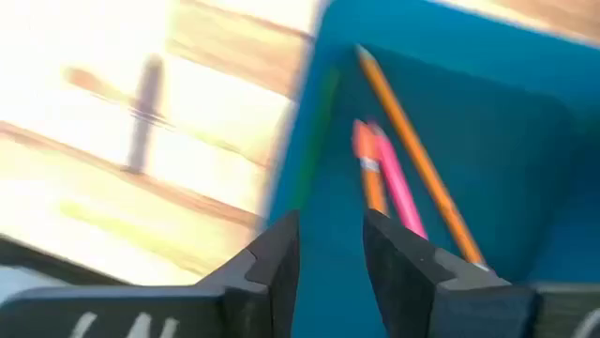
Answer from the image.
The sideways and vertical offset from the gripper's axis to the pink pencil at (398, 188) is 53mm right and 29mm down.
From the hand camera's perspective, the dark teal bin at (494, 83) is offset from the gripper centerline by 40mm up.
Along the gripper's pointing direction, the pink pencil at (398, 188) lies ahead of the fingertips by 95mm.
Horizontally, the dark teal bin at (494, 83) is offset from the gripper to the right.
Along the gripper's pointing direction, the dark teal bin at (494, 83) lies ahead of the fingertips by 107mm.
